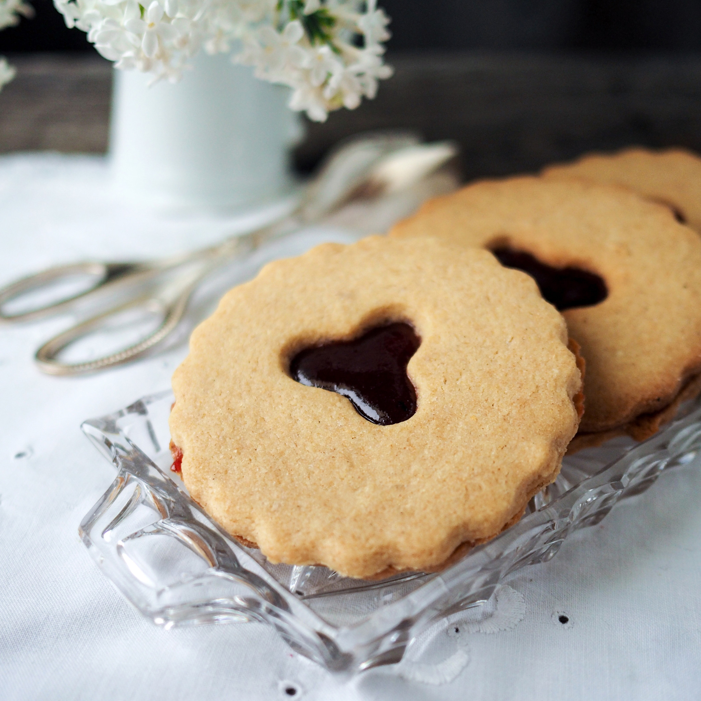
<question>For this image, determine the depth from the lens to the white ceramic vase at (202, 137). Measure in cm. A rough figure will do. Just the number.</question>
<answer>30</answer>
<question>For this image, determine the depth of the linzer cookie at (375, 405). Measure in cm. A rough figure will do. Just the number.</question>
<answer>20</answer>
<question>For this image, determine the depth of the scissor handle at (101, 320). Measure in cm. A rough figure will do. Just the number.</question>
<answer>26</answer>
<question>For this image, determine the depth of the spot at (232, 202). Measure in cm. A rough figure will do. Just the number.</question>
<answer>32</answer>
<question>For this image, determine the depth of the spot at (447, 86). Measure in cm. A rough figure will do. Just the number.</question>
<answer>36</answer>
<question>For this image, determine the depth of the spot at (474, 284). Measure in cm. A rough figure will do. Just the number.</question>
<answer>22</answer>
